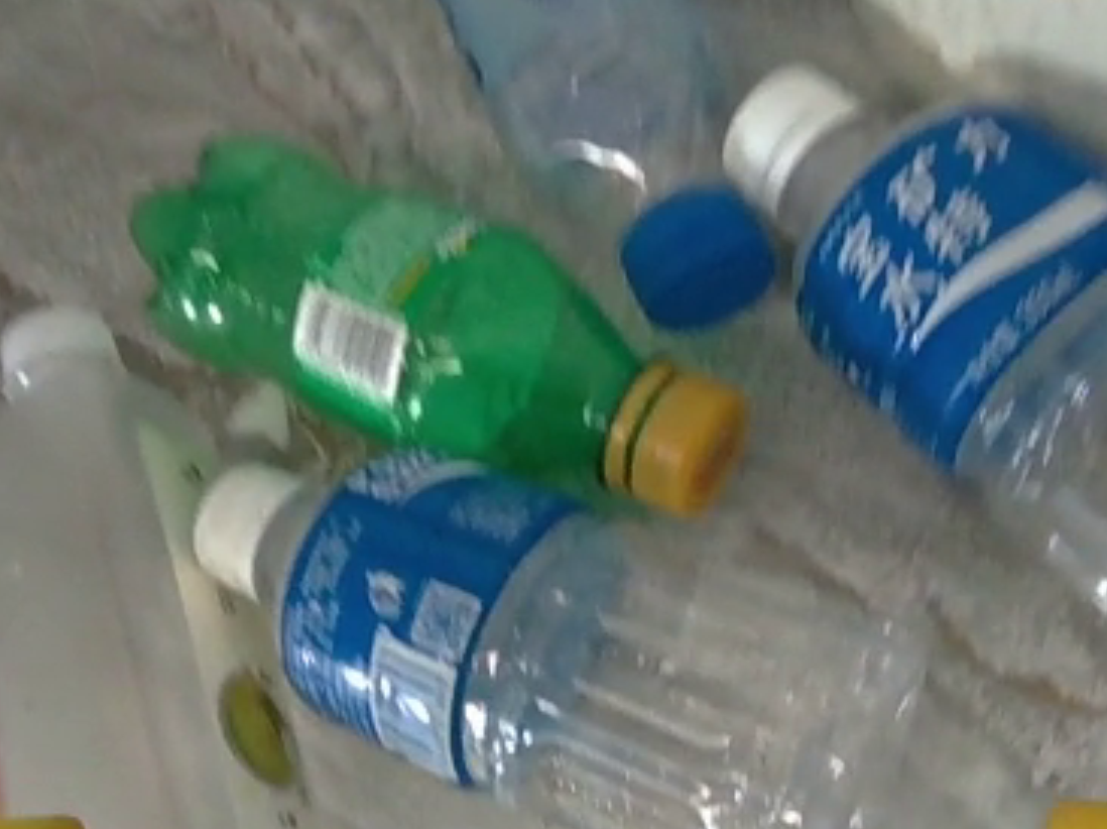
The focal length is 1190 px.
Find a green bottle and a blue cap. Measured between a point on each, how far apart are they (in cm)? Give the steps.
Green bottle: pixel (418, 322), depth ≈ 25.4 cm
Blue cap: pixel (703, 261), depth ≈ 25.7 cm
Offset across the image ≈ 6.3 cm
Depth offset = 25.7 - 25.4 = 0.3 cm
Straight-line distance = sqrt(offset across the image^2 + depth offset^2) = sqrt(6.3^2 + 0.3^2) = 6.3 cm
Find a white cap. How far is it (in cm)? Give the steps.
Pixel: (796, 104)
Edge pixels: (737, 182), (825, 75)
Apparent size = sqrt((825 - 737)^2 + (182 - 75)^2) = 139 px
Real size ≈ 3.0 cm
Depth = focal length * real size / apparent size = 1190 * 3.0 / 139 = 25.7 cm
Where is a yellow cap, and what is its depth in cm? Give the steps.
Pixel: (675, 437)
Edge pixels: (649, 504), (700, 375)
Apparent size = sqrt((700 - 649)^2 + (504 - 375)^2) = 139 px
Real size ≈ 2.9 cm
Depth = focal length * real size / apparent size = 1190 * 2.9 / 139 = 24.8 cm
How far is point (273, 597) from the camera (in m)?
0.265
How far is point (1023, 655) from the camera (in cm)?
24.3
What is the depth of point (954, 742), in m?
0.243
